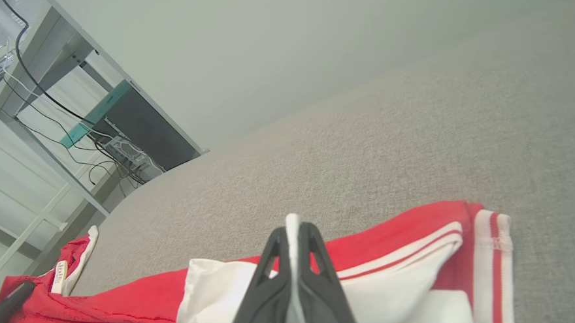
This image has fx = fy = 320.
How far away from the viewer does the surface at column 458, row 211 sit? 153 mm
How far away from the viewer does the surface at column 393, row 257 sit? 146 mm
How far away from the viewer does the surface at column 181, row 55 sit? 793 mm
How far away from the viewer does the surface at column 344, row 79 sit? 719 mm
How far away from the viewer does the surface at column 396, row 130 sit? 265 mm
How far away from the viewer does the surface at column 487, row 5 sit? 553 mm
